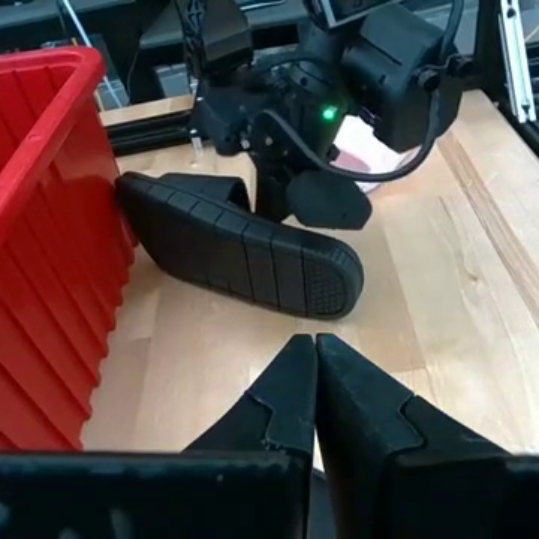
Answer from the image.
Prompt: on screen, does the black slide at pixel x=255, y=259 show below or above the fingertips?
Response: above

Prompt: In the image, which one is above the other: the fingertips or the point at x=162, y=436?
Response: the fingertips

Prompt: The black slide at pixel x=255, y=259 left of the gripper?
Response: yes

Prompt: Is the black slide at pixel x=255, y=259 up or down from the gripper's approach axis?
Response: down

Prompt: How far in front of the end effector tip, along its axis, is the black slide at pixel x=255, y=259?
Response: 29.4 cm

